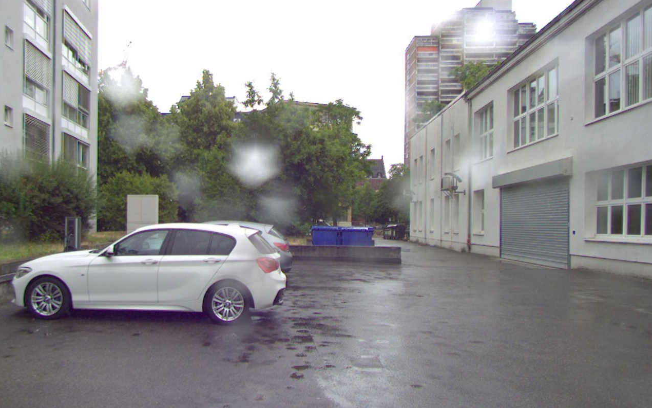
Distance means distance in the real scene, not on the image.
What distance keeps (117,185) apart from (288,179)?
923 centimetres

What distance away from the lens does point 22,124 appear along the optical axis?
20.2 metres

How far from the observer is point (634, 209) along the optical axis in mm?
18954

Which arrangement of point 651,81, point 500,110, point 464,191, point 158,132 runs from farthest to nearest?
1. point 158,132
2. point 464,191
3. point 500,110
4. point 651,81

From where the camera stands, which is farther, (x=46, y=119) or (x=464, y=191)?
(x=464, y=191)

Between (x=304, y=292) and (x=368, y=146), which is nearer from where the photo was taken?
(x=304, y=292)

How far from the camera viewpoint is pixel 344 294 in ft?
35.2

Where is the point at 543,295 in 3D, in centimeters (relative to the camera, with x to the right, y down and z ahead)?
(448, 184, 1133)

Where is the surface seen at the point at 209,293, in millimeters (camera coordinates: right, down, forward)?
(-1739, 1280, 7400)

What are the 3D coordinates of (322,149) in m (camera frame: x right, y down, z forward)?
(-0.25, -2.72, 26.85)

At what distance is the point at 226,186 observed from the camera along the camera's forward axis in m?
26.5

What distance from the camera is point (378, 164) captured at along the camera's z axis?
191 feet

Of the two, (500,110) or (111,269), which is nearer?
(111,269)

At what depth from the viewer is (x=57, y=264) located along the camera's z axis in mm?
7033

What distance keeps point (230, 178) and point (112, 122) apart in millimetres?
17551

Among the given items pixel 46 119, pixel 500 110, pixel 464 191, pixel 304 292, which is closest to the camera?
pixel 304 292

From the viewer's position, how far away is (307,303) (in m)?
9.36

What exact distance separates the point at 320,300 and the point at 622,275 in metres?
10.0

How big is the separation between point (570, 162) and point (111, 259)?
54.6 ft

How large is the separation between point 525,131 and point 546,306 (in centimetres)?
1545

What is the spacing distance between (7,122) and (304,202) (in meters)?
15.8

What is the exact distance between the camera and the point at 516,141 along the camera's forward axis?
24.6 metres

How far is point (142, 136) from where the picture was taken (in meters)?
37.5
